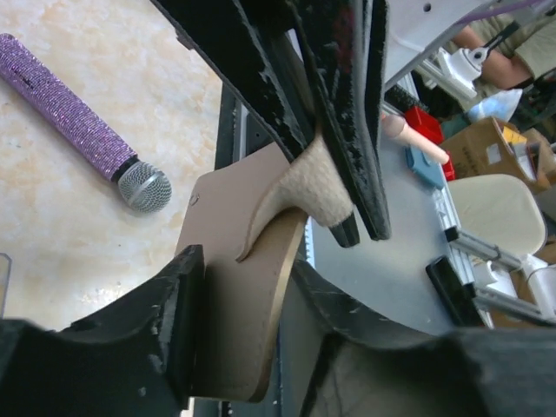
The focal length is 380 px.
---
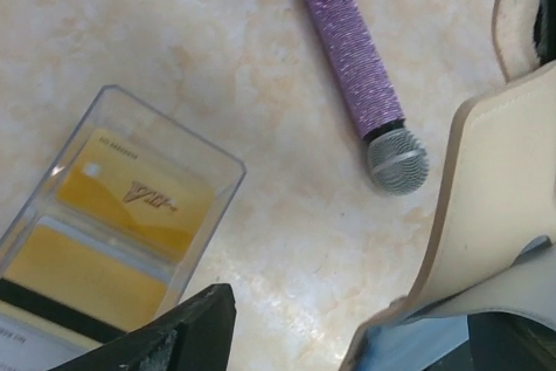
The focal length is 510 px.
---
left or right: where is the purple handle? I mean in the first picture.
left
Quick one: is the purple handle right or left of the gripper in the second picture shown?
right
